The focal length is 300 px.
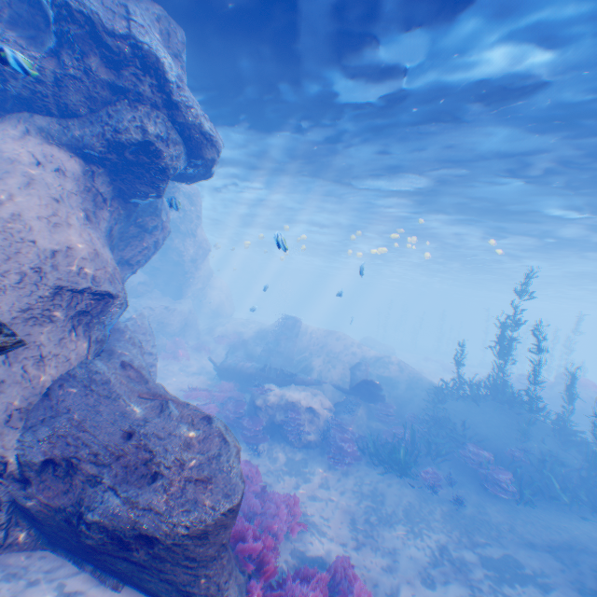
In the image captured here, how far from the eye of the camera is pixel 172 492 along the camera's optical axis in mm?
4969

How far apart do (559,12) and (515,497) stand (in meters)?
14.2

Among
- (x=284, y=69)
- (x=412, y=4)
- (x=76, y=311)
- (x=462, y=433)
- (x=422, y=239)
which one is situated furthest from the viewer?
(x=422, y=239)

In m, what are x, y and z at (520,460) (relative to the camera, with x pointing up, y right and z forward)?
(-6.58, 9.04, 12.13)

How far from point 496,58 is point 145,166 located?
982 cm

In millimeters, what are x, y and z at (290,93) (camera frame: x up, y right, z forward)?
(7347, -285, 10711)

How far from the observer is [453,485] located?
38.1ft

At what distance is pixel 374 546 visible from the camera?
9188 mm

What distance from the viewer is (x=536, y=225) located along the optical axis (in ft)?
62.5

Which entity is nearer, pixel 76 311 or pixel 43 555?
pixel 43 555

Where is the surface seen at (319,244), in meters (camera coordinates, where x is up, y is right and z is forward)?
(7.00, 2.74, 38.94)

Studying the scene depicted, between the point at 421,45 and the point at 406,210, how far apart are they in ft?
43.6

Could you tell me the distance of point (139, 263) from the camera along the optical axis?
1155cm

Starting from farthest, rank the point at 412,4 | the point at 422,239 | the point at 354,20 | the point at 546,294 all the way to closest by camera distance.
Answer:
the point at 546,294 → the point at 422,239 → the point at 354,20 → the point at 412,4

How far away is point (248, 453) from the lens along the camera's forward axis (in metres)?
13.2

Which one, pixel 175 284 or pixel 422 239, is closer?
pixel 175 284

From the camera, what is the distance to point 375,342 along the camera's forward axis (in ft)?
124

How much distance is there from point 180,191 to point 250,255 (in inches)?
1895

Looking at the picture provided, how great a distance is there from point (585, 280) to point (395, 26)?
3831 centimetres

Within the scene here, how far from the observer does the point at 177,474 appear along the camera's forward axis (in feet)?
17.0

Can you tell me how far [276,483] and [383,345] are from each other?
28.9 m

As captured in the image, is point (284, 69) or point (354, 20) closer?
point (354, 20)

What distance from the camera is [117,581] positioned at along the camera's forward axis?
507 centimetres
